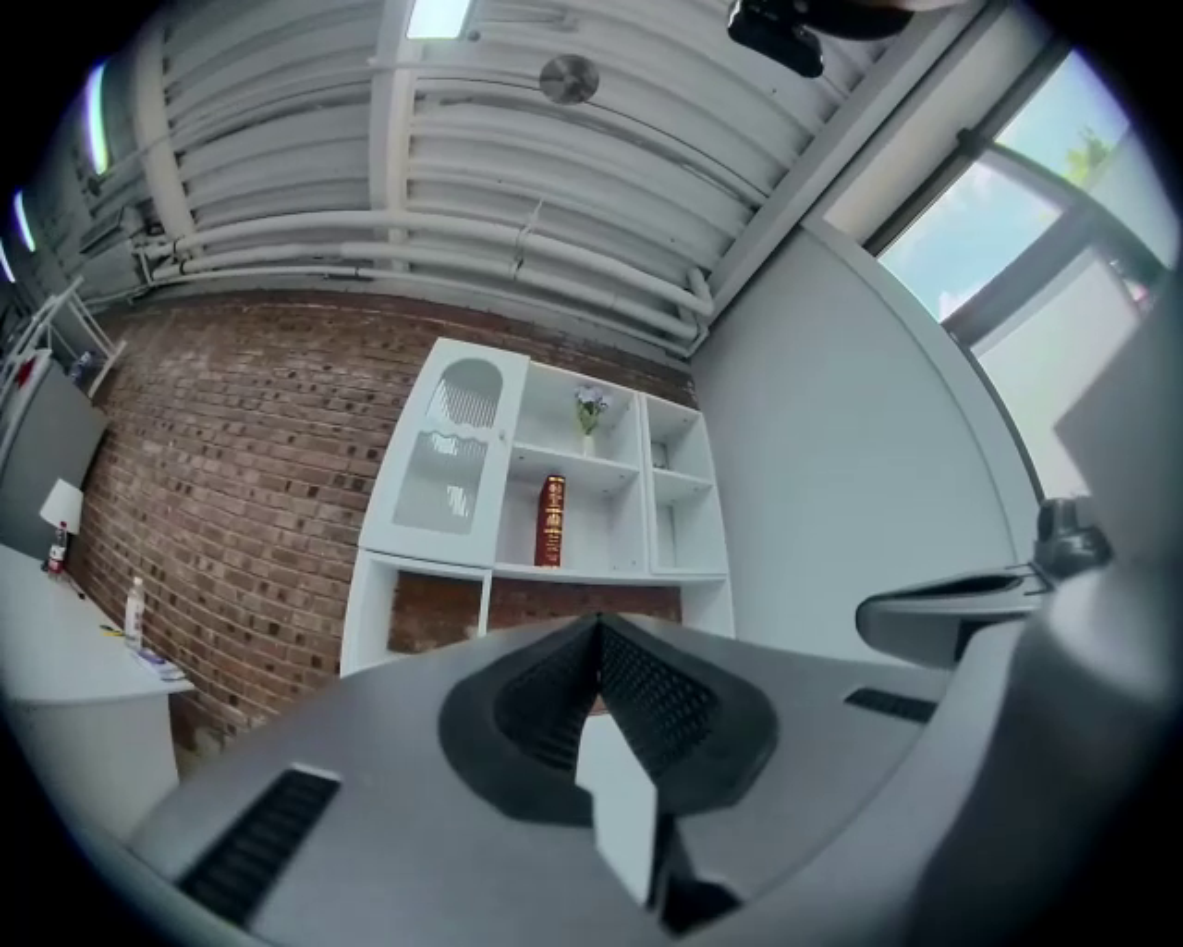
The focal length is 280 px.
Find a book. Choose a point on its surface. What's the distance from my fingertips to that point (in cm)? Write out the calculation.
Where the fingertips would meet: at (612, 601), depth ≈ 11.0 cm
Book: at (549, 518), depth ≈ 75.1 cm
Ahead = object depth - fingertip depth = 75.1 - 11.0 = 64.1 cm
Right of the fingertips ≈ -12.6 cm
Down from the fingertips ≈ 7.1 cm
Straight-line distance = √(ahead² + right² + down²) = √(64.1² + (-12.6)² + 7.1²) = 65.7 cm
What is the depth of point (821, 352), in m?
0.868
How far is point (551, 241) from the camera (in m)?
1.005
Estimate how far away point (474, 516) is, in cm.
59.5
